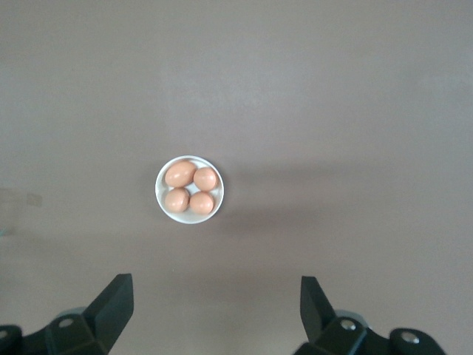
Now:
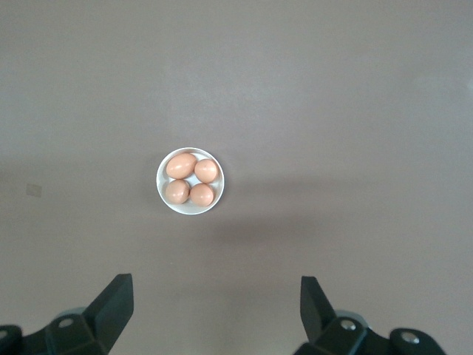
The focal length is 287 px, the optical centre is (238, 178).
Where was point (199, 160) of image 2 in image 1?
[198, 168]
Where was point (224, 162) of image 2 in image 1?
[223, 168]
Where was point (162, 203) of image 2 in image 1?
[162, 212]
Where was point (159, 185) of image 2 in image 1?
[158, 194]
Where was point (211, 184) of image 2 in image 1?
[211, 192]
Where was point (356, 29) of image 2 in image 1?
[357, 30]
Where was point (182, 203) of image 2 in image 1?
[182, 211]
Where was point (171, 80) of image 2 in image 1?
[167, 86]
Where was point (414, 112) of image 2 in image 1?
[418, 114]
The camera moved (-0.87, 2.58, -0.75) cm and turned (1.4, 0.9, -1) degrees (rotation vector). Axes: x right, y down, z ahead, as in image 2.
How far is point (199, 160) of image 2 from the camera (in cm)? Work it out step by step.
In image 1: (198, 168)
Lens distortion: small
Corrected for the turn = (198, 168) rotated by (-1.4, -0.9, 1) degrees = (194, 174)
Disparity in y = 174 − 160 = 14 px
Pixels from centre = 174 − 178 = -4 px
Depth = (focal length × move down − pixels from centre × move ahead) ÷ disparity = (287 × 2.58 − (-4) × (-0.75)) ÷ 14 = (740.46 − 3) ÷ 14 = 737.46 ÷ 14 = 52.7 cm
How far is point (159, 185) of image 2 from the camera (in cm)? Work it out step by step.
In image 1: (158, 194)
Lens distortion: small
Corrected for the turn = (158, 194) rotated by (-1.4, -0.9, 1) degrees = (153, 200)
Disparity in y = 200 − 185 = 15 px
Pixels from centre = 200 − 178 = 22 px
Depth = (focal length × move down − pixels from centre × move ahead) ÷ disparity = (287 × 2.58 − 22 × (-0.75)) ÷ 15 = (740.46 − (-16.5)) ÷ 15 = 756.96 ÷ 15 = 50.5 cm
